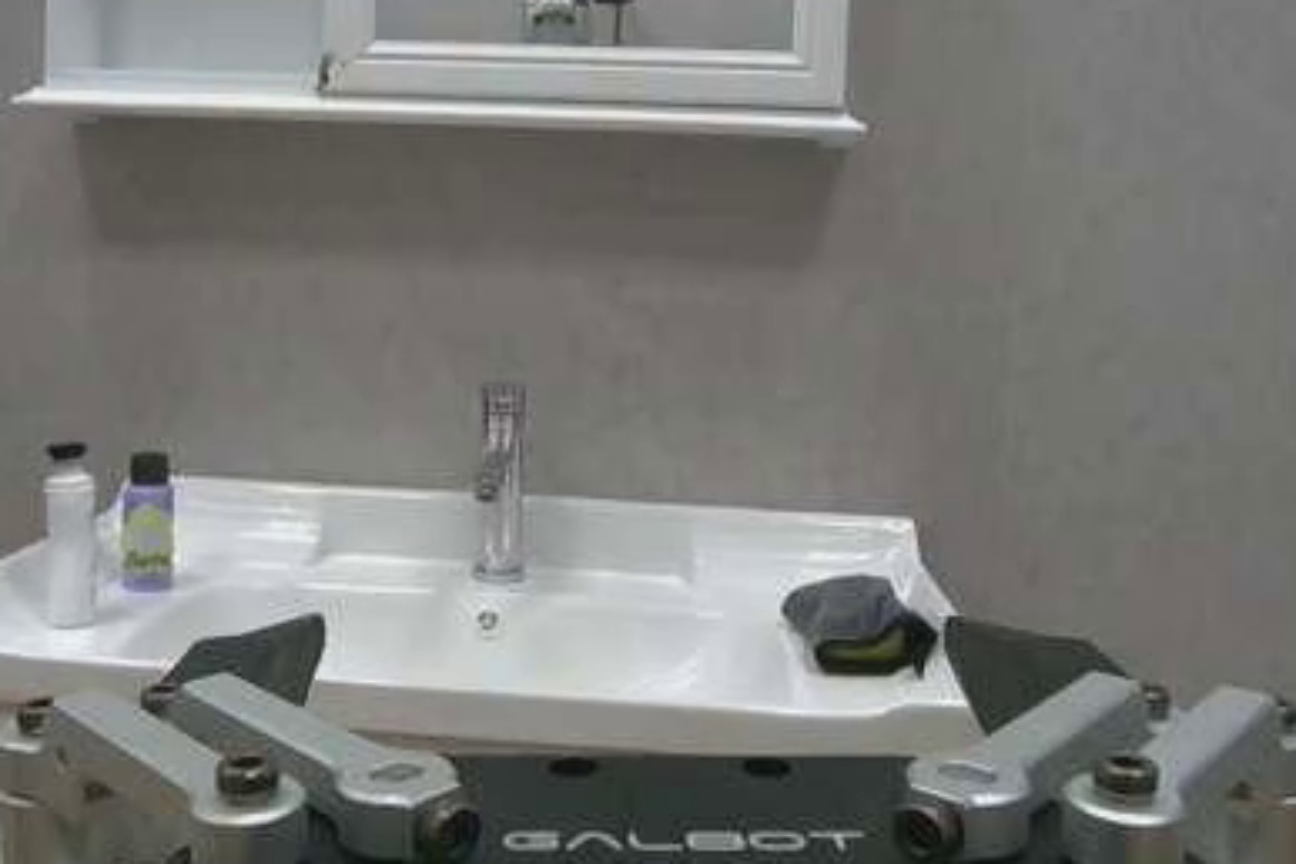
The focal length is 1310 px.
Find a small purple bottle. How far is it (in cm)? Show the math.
Pixel: (145, 500)
Edge pixels: (147, 453), (147, 591)
Apparent size = 591 - 453 = 138 px
Physical size: about 12.4 cm
Depth = focal length * physical size / apparent size = 1310 * 12.4 / 138 = 117.7 cm
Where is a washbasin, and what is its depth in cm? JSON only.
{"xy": [637, 634], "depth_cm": 120.7}
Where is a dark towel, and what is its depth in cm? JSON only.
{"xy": [862, 631], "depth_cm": 103.3}
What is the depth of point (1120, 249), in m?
1.273
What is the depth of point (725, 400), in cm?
131.6
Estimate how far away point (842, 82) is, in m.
1.171
